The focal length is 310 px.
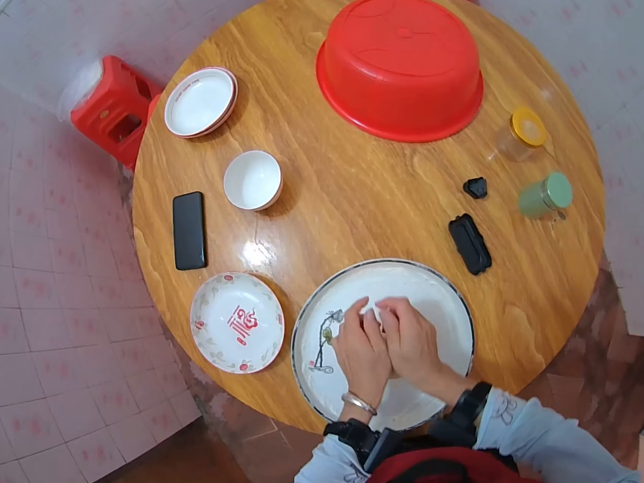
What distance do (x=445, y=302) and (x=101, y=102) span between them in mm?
1516

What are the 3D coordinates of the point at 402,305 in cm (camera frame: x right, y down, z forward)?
(10.6, 8.4, 39.4)

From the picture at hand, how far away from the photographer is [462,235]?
55.2 centimetres

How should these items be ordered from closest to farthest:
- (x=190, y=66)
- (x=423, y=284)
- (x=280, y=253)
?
(x=423, y=284)
(x=280, y=253)
(x=190, y=66)

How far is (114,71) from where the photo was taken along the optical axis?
103.9 cm

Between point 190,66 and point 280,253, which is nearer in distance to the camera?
point 280,253

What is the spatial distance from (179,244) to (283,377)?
14.22 inches

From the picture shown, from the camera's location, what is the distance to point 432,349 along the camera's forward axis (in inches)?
15.49

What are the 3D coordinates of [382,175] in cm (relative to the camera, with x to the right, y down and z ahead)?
(12.1, -13.1, 60.3)

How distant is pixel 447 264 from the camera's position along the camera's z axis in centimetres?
56.9

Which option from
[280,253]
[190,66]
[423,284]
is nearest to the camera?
[423,284]

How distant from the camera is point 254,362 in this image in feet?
1.874

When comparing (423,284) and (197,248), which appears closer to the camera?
(423,284)

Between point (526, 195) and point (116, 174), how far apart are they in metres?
2.044

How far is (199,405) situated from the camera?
4.402ft

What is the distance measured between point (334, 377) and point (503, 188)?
20.40 inches

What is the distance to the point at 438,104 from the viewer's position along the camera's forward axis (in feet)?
1.700

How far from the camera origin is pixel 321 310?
0.571 m

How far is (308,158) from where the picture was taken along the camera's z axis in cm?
62.6

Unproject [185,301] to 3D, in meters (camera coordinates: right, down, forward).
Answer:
(-0.301, 0.134, 0.633)

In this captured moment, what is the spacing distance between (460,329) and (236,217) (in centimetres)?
49.5

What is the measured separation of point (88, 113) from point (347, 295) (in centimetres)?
139.4

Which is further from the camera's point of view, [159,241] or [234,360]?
[159,241]
